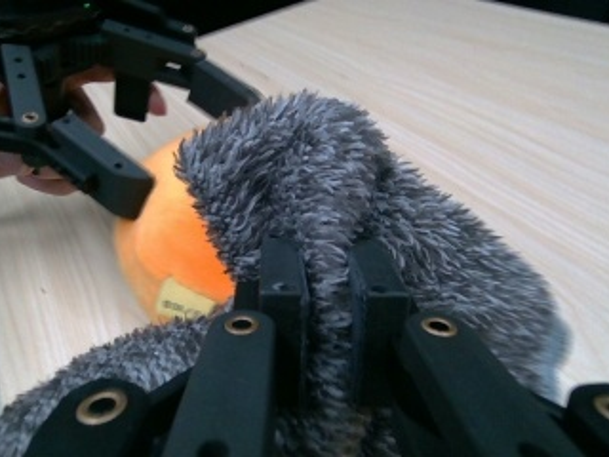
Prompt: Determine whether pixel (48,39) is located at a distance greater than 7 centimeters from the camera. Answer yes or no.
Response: Yes

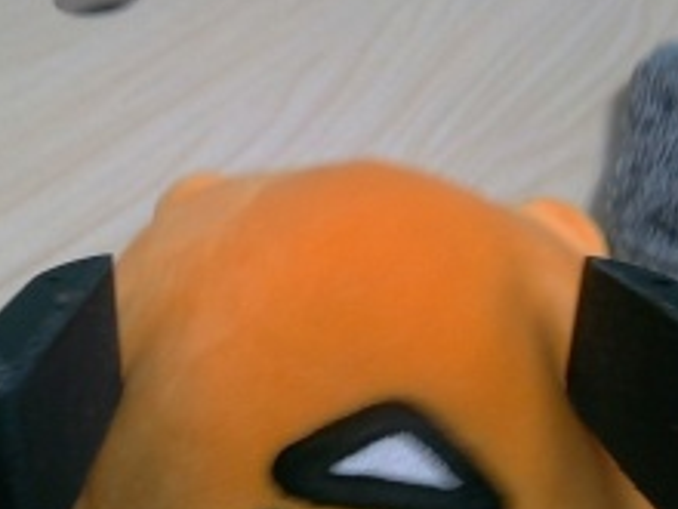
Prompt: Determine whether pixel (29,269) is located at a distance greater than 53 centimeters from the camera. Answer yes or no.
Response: No

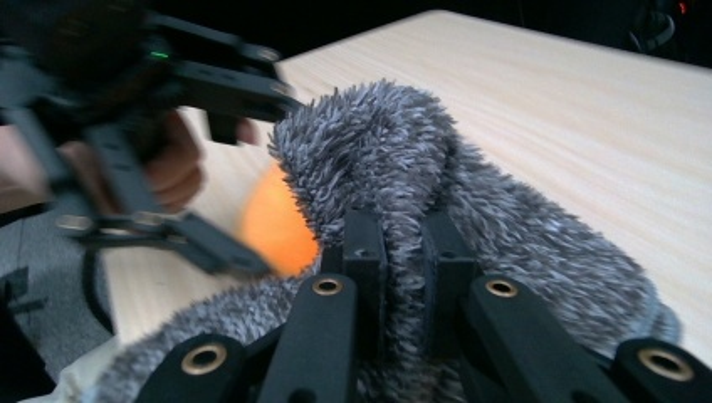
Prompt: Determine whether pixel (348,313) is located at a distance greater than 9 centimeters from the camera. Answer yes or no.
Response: No

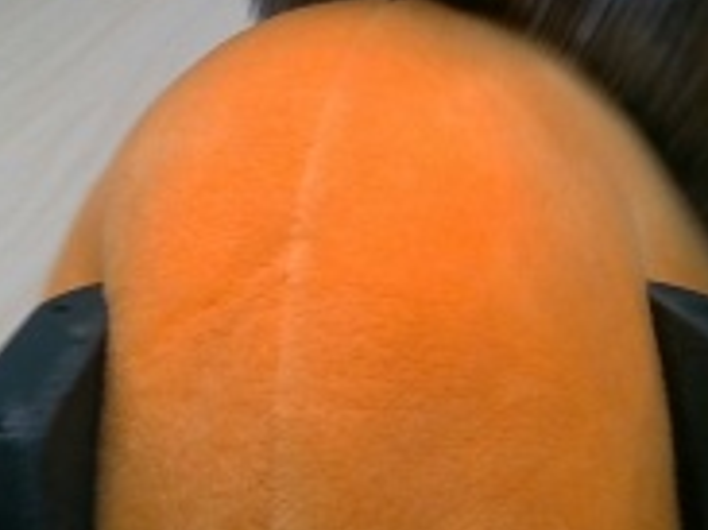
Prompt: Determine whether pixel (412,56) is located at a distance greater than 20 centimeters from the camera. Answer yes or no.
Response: No

